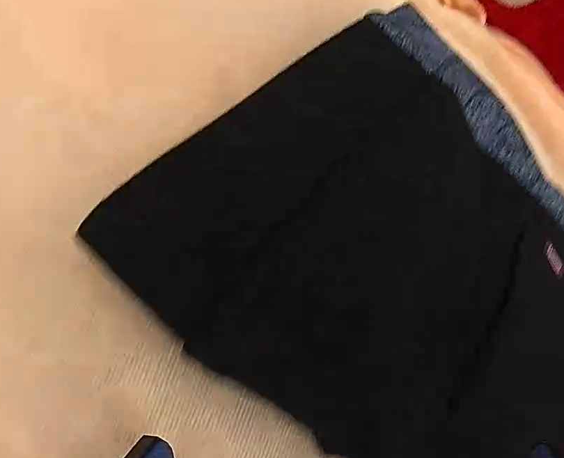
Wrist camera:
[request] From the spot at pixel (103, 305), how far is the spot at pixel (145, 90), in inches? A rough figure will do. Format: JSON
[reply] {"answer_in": 3}
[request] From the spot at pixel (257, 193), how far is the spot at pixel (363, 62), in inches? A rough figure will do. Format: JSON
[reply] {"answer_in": 3}
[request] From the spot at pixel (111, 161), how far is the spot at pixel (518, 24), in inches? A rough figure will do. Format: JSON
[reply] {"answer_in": 9}
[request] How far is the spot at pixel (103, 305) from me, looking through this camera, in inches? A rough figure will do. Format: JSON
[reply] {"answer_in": 5}
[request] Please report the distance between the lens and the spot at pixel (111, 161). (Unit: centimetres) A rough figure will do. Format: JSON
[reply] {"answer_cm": 14}
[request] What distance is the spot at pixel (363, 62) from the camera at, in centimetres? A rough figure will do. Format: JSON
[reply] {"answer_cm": 16}
